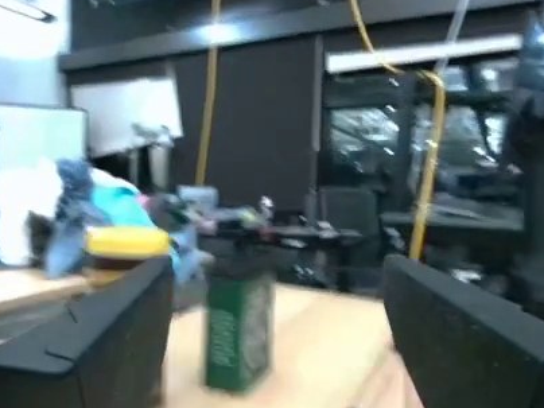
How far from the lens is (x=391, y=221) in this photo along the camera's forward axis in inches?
50.17

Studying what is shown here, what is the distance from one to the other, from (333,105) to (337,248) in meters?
1.734

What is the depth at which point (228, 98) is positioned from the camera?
3.822 meters

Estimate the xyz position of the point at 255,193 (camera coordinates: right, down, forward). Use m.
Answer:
(-0.152, -0.093, 3.755)

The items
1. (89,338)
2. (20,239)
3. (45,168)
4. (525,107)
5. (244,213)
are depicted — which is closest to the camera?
(89,338)

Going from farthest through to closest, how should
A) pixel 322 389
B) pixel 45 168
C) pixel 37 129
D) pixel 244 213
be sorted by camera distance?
1. pixel 37 129
2. pixel 244 213
3. pixel 45 168
4. pixel 322 389

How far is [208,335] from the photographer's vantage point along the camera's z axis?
0.947 feet

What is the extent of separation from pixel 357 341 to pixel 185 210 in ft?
4.192

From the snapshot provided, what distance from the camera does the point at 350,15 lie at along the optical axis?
10.534 ft

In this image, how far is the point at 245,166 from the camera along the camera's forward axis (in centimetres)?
379.5

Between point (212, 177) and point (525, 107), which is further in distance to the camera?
point (212, 177)

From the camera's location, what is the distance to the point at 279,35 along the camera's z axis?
11.621 ft

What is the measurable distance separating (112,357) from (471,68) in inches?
124.83

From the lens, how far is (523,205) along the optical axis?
2.242 feet

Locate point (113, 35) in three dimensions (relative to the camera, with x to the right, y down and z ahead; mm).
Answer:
(-1544, -1642, 4124)

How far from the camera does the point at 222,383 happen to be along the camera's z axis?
0.290 m

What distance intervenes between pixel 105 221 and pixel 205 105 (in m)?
2.744

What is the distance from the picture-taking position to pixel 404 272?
103 millimetres

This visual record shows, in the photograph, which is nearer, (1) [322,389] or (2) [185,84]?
(1) [322,389]

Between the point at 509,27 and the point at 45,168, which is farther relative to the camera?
the point at 509,27

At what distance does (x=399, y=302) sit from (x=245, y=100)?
378.3 centimetres

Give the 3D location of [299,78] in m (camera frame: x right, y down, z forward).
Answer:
(0.218, -1.025, 3.597)

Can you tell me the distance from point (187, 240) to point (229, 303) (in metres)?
1.333
